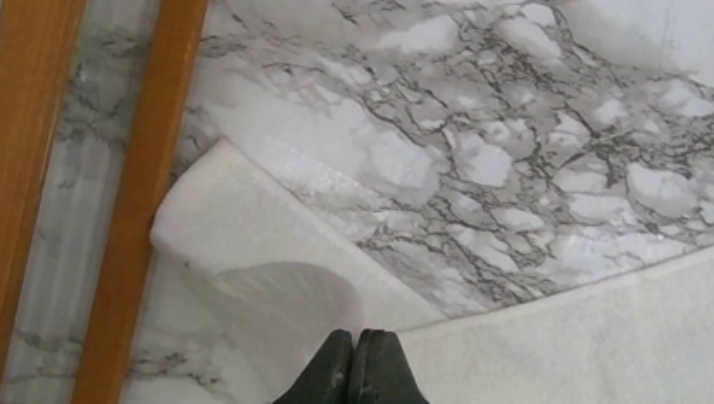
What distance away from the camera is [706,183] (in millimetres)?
378

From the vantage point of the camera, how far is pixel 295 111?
0.377 metres

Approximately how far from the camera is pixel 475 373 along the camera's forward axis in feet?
1.216

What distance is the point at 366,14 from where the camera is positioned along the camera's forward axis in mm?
381

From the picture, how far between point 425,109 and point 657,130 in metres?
0.121

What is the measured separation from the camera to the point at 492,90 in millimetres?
379

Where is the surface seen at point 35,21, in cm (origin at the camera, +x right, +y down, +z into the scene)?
(-9.0, -5.0, 21.8)

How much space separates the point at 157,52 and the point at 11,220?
159mm

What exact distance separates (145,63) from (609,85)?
0.762ft

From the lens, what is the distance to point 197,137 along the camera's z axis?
37.6 centimetres

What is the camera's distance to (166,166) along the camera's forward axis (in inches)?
13.96

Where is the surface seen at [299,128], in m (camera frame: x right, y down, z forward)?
(-0.028, -0.036, 0.377)

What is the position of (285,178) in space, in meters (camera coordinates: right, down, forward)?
(-0.035, -0.011, 0.375)

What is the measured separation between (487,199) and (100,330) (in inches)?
7.70

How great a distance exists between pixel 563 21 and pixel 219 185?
0.629 feet

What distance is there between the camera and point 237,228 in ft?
1.225

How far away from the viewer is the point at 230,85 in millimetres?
378

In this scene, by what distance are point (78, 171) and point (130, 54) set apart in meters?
0.063
